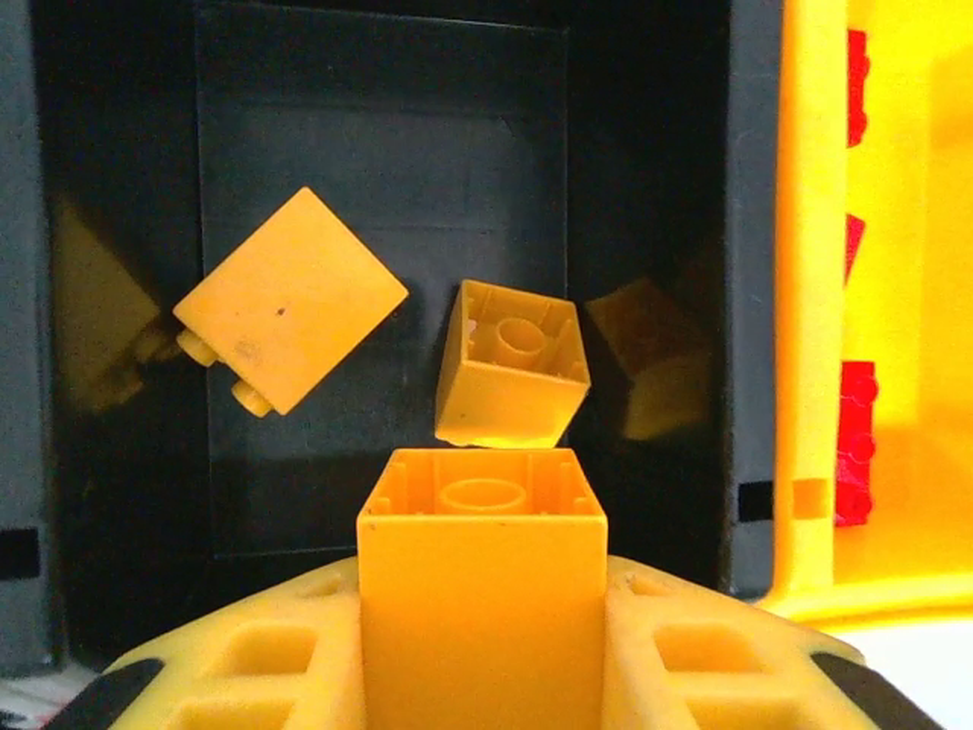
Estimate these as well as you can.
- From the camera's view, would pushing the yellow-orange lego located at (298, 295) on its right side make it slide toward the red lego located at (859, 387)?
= no
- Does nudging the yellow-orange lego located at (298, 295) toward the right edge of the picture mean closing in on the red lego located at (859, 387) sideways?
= yes
